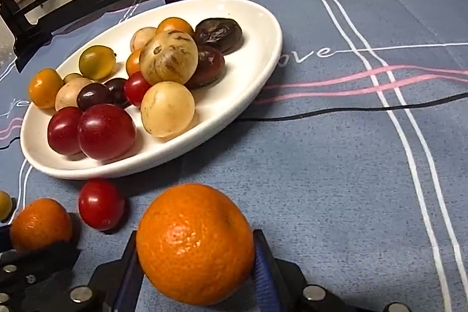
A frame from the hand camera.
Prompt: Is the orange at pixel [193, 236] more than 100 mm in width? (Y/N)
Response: N

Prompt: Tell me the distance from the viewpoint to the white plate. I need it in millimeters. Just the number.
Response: 228

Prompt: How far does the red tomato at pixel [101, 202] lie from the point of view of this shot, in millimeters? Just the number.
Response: 168

